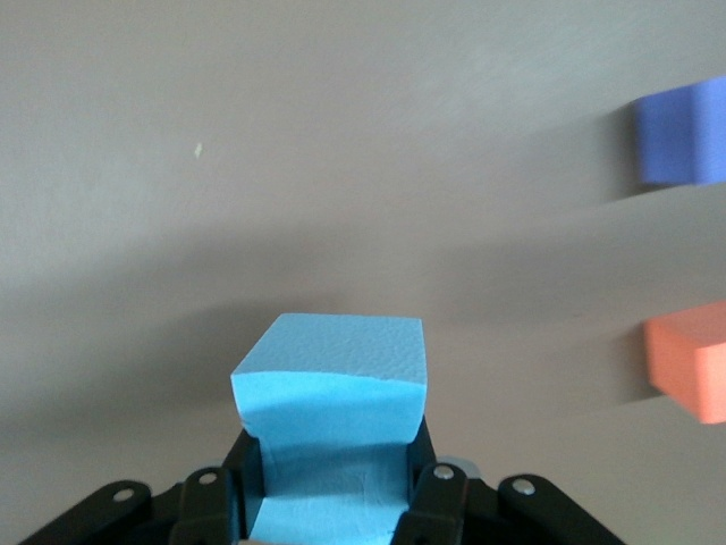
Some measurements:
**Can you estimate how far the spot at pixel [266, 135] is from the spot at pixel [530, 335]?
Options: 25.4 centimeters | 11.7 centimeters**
25.4 centimeters

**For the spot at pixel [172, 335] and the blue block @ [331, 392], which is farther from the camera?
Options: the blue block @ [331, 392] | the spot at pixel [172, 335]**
the spot at pixel [172, 335]

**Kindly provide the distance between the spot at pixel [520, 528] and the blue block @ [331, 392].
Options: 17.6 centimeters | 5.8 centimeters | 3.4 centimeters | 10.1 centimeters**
5.8 centimeters

